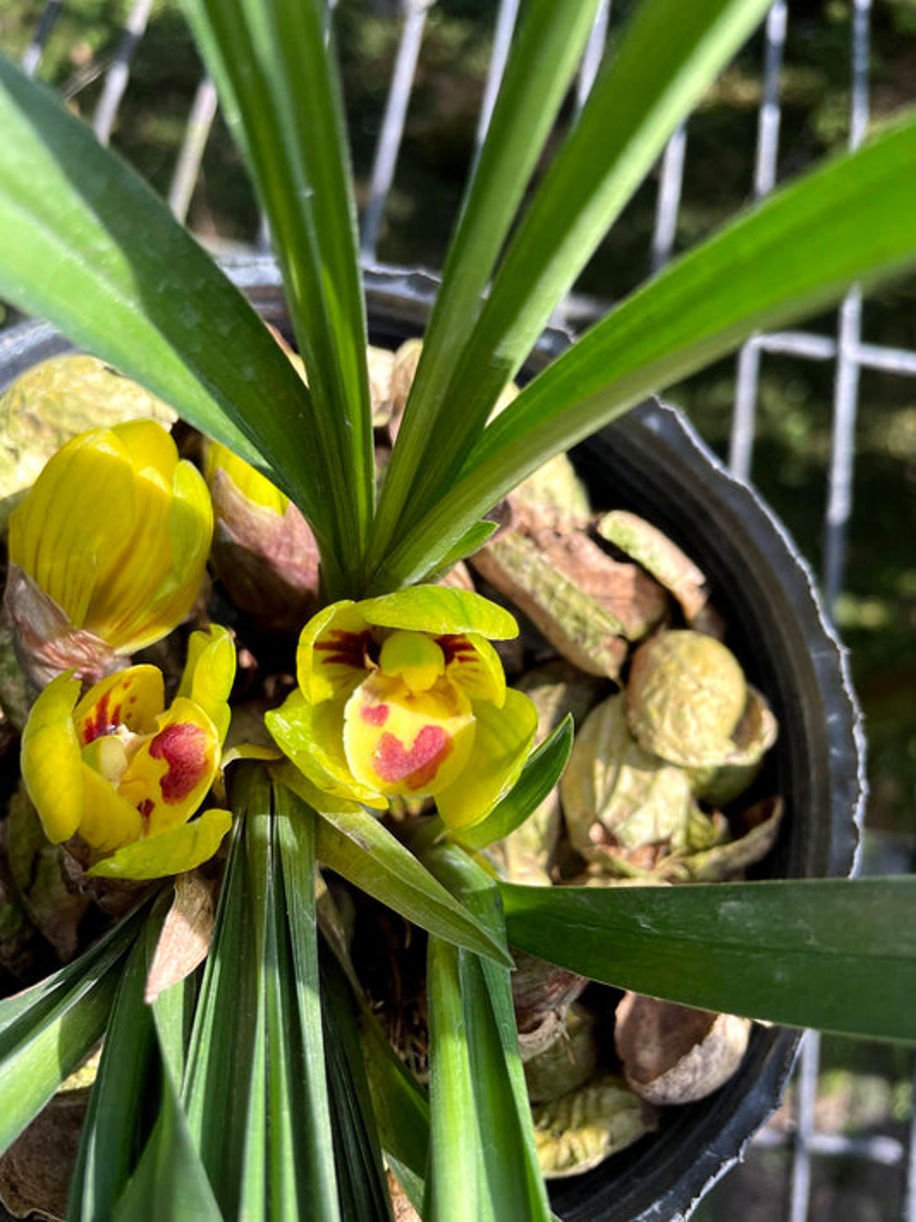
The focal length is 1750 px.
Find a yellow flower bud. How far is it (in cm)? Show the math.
Location: (260, 542)
Edge pixels: (215, 442), (294, 623)
Size in the image = √((294 − 215)² + (623 − 442)²) = 197 px
True size ≈ 3.2 cm
Distance from the camera = focal length × true size ÷ size in the image = 1750 × 3.2 ÷ 197 = 28.4 cm
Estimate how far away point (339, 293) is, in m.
0.238
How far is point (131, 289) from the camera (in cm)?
23.0
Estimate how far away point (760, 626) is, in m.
0.326
